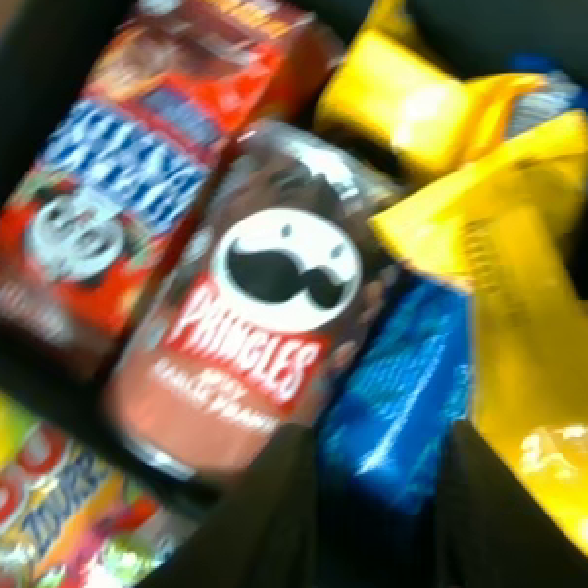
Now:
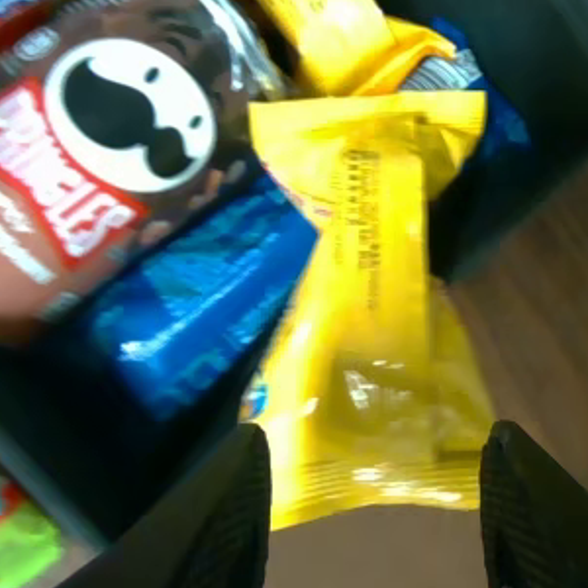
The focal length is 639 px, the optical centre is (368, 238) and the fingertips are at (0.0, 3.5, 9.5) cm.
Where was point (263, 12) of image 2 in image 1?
[356, 132]
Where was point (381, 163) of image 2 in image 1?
[496, 225]
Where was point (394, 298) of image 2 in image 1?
[554, 347]
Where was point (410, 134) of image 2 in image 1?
[518, 183]
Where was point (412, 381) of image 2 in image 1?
out of view
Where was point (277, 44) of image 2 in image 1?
[377, 155]
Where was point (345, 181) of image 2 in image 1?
[472, 254]
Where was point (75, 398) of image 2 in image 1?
[337, 518]
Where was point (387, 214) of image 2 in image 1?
[520, 269]
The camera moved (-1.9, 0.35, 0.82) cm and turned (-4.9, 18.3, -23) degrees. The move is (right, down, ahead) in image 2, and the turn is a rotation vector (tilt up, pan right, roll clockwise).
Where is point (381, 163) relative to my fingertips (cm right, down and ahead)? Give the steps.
Same point in image 1: (496, 225)
Lens distortion: small
Without the rotation = (496, 225) rotated by (4.9, -18.3, 23) degrees = (301, 182)
Shift in x = 301 - 381 = -80 px
Pixels from centre = 301 - 368 = -67 px
Depth = (focal length * move right - pixels from centre * move ahead) / shift = (639 * (-1.9) - (-67) * 0.82) / (-80) = (-1214.1 - (-54.94)) / (-80) = -1159.16 / (-80) = 14.5 cm
Right of the camera = (x - centre x) * depth / focal length = (381 - 368) * 14.5 / 639 = 0.3 cm
Down from the camera = (y - centre y) * depth / focal length = (163 - 238) * 14.5 / 639 = -1.7 cm
Offset = (right, down, depth) - fingertips = (0.3, -1.7, 14.5) - (0.0, 3.5, 9.5) = (0.3, -5.2, 5.0) cm
Would closing now pinch that exact spot? no
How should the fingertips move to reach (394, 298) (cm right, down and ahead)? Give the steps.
Same point in image 1: (554, 347)
Lens distortion: small
Without the rotation = (554, 347) rotated by (4.9, -18.3, 23) degrees = (305, 311)
Shift in x = 305 - 394 = -89 px
Pixels from centre = 305 - 368 = -63 px
Depth = (focal length * move right - pixels from centre * move ahead) / shift = (639 * (-1.9) - (-63) * 0.82) / (-89) = (-1214.1 - (-51.66)) / (-89) = -1162.44 / (-89) = 13.1 cm
Right of the camera = (x - centre x) * depth / focal length = (394 - 368) * 13.1 / 639 = 0.5 cm
Down from the camera = (y - centre y) * depth / focal length = (298 - 238) * 13.1 / 639 = 1.2 cm
Offset = (right, down, depth) - fingertips = (0.5, 1.2, 13.1) - (0.0, 3.5, 9.5) = (0.5, -2.3, 3.6) cm
Would closing now pinch that exact spot? no
